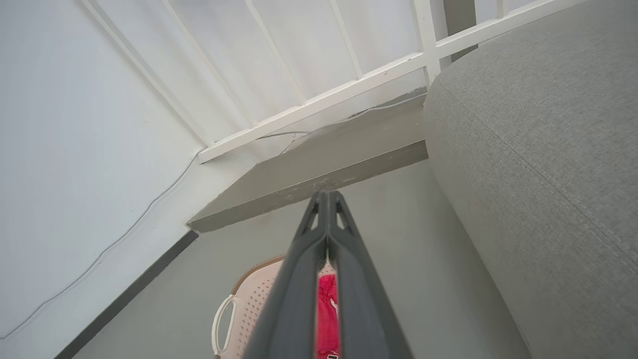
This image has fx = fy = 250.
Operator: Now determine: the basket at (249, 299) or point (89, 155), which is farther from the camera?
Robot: point (89, 155)
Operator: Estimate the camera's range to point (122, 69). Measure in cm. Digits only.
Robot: 70.1
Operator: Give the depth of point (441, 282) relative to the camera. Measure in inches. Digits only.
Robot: 18.2
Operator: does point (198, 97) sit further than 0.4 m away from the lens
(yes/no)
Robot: Yes
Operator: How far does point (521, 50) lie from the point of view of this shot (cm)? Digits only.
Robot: 30.9
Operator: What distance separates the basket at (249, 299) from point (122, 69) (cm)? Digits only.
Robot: 75.5
